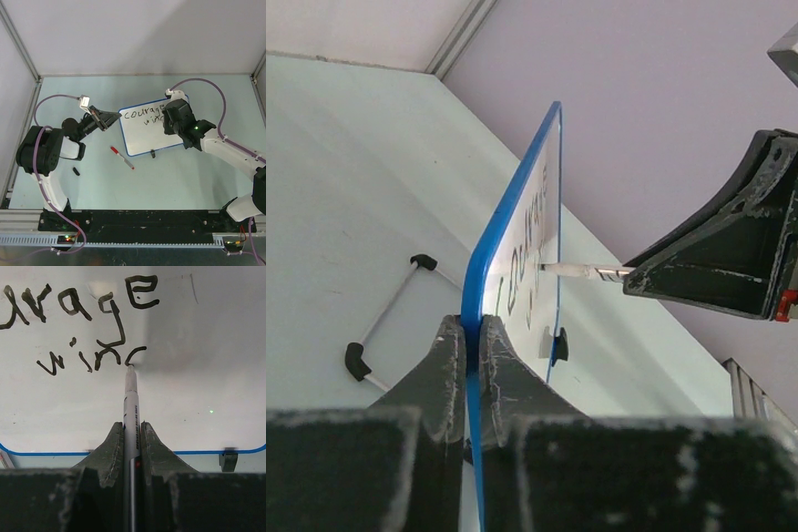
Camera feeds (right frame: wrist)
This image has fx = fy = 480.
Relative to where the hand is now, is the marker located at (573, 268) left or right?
To grasp the marker located at (573, 268), the jaws have to slide right.
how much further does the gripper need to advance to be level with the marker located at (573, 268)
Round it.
The marker located at (573, 268) lies ahead of the gripper tips, along the gripper axis, by 12 cm.
